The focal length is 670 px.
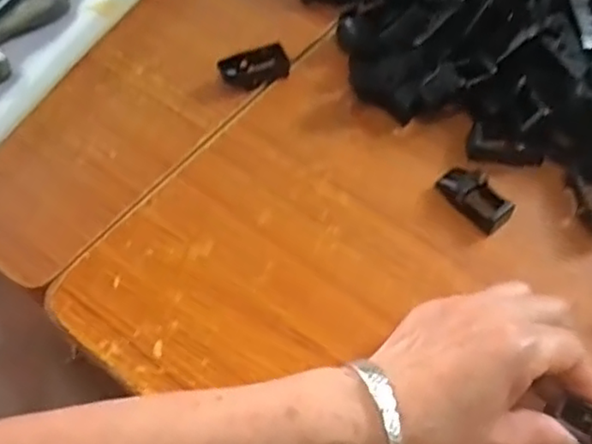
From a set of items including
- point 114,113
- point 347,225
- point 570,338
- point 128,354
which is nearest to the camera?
point 570,338

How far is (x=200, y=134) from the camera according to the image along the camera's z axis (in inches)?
18.40

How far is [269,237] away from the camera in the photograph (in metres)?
0.426

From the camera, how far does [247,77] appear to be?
489mm

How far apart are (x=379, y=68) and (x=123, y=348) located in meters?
0.246

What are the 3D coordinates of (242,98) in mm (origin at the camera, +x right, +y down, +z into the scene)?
(-39, -90, 484)

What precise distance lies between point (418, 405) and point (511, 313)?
71 mm

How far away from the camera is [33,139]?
18.87 inches

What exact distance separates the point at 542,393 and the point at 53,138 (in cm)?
36.3

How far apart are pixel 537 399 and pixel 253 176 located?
0.222 metres

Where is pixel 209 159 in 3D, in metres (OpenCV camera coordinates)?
(-0.059, -0.043, 0.457)

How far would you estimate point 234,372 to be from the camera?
0.383 meters

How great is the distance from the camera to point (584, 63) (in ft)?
1.413

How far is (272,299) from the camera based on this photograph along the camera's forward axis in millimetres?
405

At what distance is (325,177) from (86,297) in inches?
6.70

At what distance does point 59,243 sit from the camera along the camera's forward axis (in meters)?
0.422

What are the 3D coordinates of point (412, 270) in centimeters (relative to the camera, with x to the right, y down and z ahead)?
(7.1, 3.0, 40.7)

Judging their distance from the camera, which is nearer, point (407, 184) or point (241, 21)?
point (407, 184)

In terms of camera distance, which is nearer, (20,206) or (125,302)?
(125,302)

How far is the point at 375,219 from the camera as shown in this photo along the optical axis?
0.429 meters

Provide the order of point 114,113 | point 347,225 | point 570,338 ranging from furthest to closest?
point 114,113, point 347,225, point 570,338

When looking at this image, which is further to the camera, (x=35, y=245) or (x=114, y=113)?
(x=114, y=113)

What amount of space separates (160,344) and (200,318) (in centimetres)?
2.7
